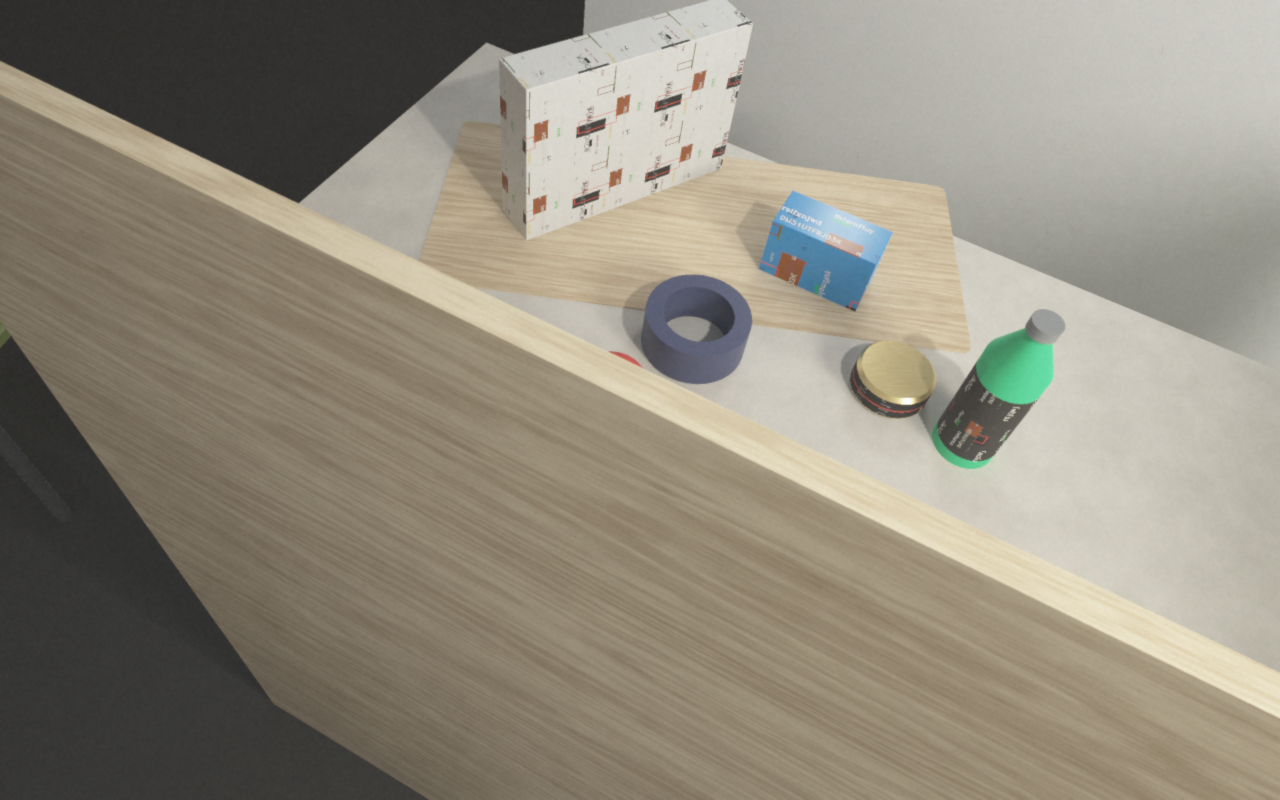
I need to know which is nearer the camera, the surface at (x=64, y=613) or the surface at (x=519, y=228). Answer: surface at (x=519, y=228)
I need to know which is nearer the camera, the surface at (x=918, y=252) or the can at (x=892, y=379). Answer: can at (x=892, y=379)
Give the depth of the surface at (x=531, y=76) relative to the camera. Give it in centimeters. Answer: 90.9
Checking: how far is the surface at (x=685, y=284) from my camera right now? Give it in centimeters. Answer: 98.1
